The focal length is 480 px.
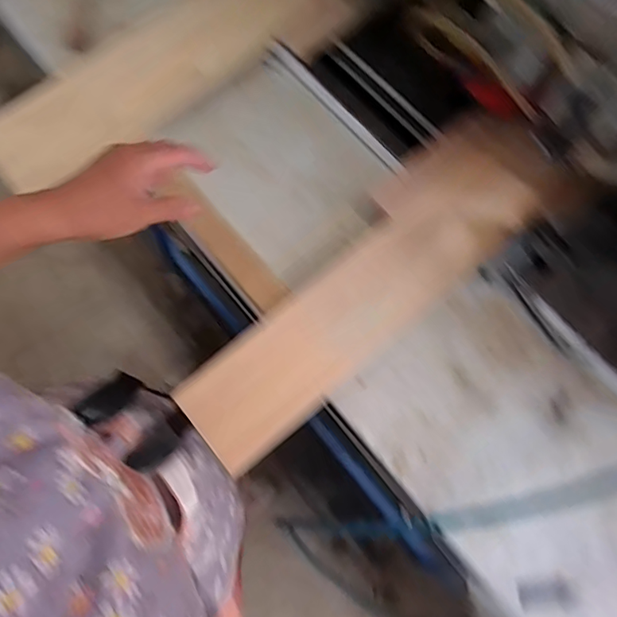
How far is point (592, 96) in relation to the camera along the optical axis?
18.47 inches

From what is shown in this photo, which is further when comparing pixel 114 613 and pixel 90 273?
pixel 90 273

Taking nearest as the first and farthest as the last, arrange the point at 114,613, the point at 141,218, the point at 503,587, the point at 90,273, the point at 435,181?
1. the point at 114,613
2. the point at 141,218
3. the point at 503,587
4. the point at 435,181
5. the point at 90,273

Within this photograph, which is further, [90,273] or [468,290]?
[90,273]

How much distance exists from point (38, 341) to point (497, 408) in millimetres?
1375

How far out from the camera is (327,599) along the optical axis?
1.17 metres

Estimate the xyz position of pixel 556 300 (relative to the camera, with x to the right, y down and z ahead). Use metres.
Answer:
(0.290, -0.009, 0.566)

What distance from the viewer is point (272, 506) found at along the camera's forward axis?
1244 mm

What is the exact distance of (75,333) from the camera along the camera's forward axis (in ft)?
4.87

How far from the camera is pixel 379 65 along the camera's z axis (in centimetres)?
66.0

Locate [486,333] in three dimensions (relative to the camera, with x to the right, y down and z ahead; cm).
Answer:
(19.3, 2.7, 52.6)

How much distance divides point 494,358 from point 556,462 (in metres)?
0.12

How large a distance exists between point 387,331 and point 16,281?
1.30 m

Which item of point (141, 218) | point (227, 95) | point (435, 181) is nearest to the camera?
point (141, 218)

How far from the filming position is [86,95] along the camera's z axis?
59.1cm

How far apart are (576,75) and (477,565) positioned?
494mm

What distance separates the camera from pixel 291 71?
0.60m

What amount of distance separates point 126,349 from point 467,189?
1.25 m

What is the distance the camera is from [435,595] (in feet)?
3.69

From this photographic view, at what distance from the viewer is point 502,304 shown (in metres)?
0.53

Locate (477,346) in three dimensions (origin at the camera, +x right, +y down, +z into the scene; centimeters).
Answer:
(18.2, 4.1, 52.3)

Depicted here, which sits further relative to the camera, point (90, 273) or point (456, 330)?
point (90, 273)

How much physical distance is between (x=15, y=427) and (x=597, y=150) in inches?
21.57
